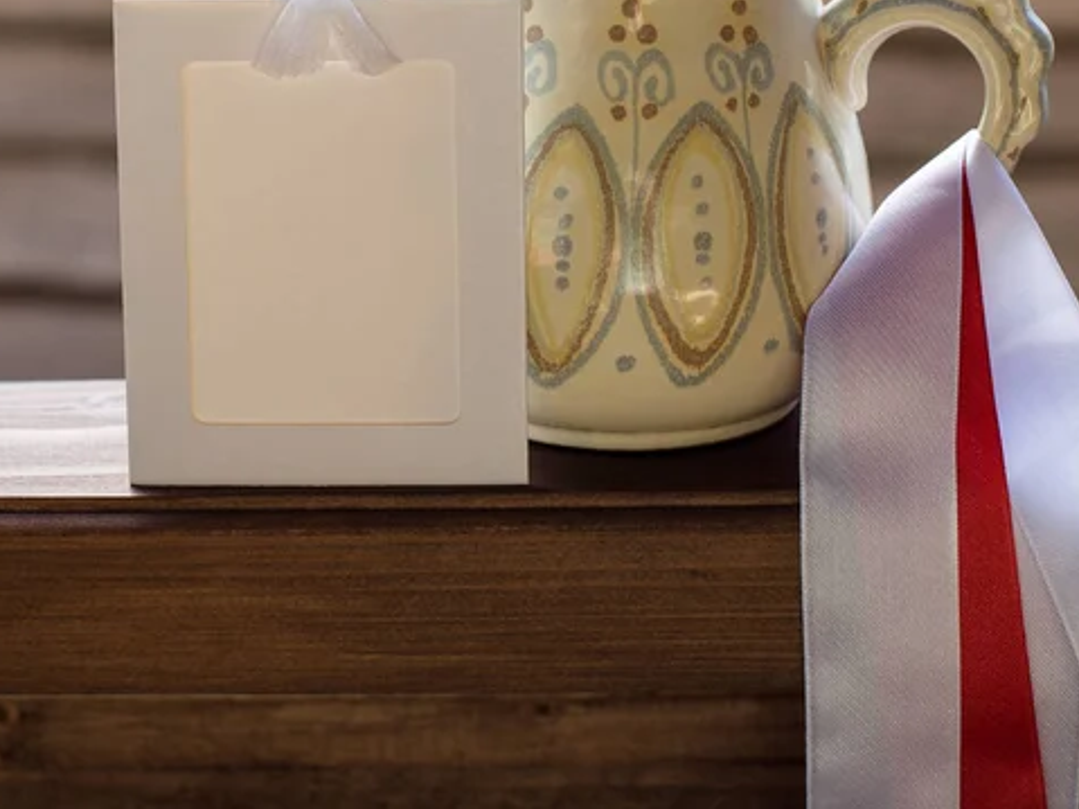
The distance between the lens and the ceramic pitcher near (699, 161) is 0.58 m.
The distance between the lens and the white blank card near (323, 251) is 0.57 m.
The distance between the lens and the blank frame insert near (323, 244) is 0.57 m.
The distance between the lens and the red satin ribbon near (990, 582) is 0.57 m.
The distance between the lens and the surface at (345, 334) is 0.57 m.
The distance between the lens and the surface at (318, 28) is 0.56 m.
